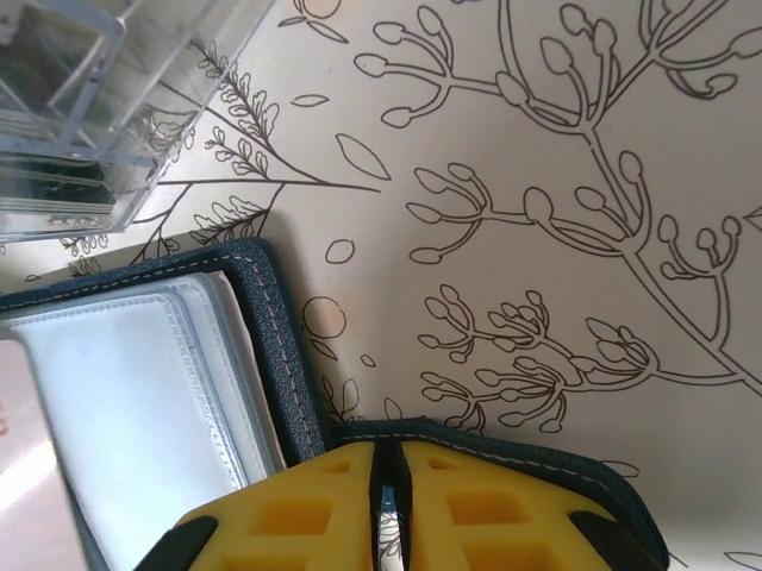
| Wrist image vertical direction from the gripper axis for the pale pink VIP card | down |
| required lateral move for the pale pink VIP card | left |
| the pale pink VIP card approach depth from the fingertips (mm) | 13 |
